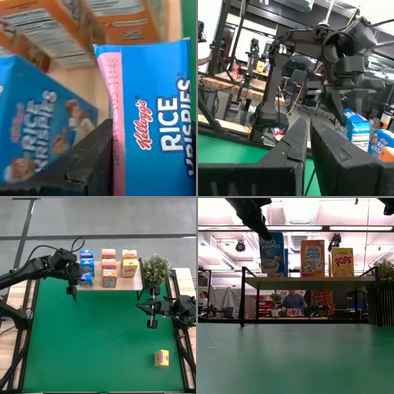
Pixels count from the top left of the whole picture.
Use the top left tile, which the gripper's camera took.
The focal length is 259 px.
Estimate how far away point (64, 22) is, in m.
0.201
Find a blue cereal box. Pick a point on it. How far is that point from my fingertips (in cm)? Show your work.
Where the fingertips would meet: pixel (150, 130), depth ≈ 11.0 cm
Blue cereal box: pixel (153, 138), depth ≈ 8.3 cm
Forward = object depth - fingertip depth = 8.3 - 11.0 = -2.7 cm
Right of the fingertips ≈ -0.2 cm
Down from the fingertips ≈ -0.2 cm
Total distance = √(forward² + right² + down²) = √((-2.7)² + (-0.2)² + (-0.2)²) = 2.7 cm
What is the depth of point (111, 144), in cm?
8.8
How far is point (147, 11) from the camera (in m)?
0.183
